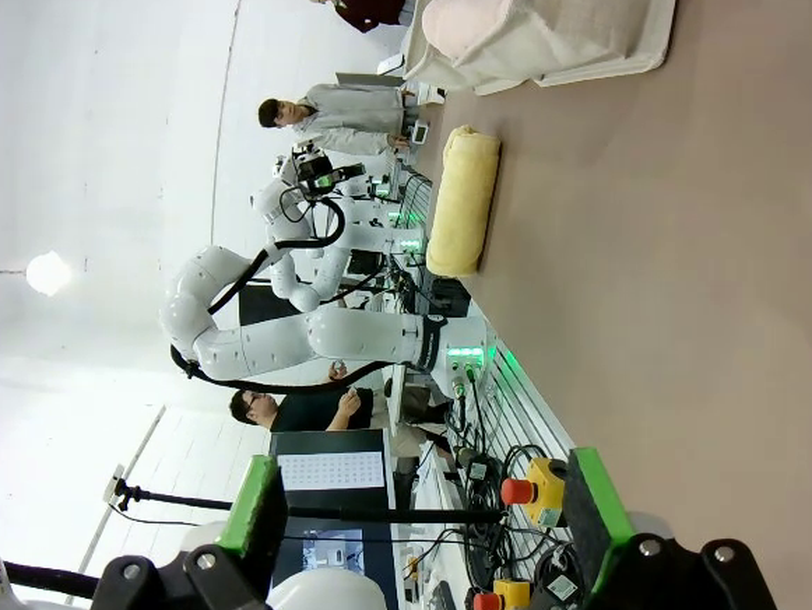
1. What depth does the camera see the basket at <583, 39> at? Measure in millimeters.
The estimated depth of the basket at <583, 39> from the camera is 319 mm.
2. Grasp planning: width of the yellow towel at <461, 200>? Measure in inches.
Side to side, the width of the yellow towel at <461, 200> is about 3.1 in.
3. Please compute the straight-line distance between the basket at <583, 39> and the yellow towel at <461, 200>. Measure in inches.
The actual distance between the basket at <583, 39> and the yellow towel at <461, 200> is close to 15.3 in.
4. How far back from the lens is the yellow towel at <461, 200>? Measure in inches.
Measured from the camera, the yellow towel at <461, 200> is 27.6 in away.
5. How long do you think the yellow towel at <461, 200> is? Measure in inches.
The longest side of the yellow towel at <461, 200> is approximately 8.5 in.
